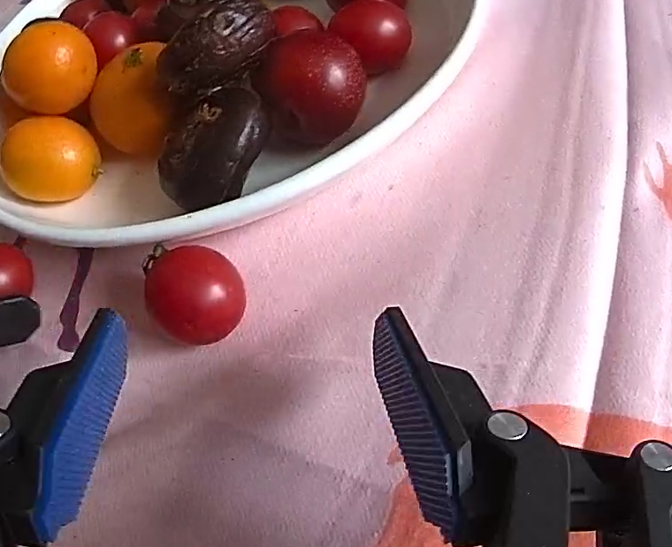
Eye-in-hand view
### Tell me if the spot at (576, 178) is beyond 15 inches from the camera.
No

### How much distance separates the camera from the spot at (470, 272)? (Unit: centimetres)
About 15.9 centimetres from the camera.

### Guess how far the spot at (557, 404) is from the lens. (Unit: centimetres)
I'd estimate 13.4 centimetres.

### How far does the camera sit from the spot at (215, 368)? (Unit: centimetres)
The depth is 15.9 centimetres.

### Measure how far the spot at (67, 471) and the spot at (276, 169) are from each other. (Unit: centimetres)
Looks like 13.2 centimetres.

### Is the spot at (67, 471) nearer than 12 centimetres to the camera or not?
Yes

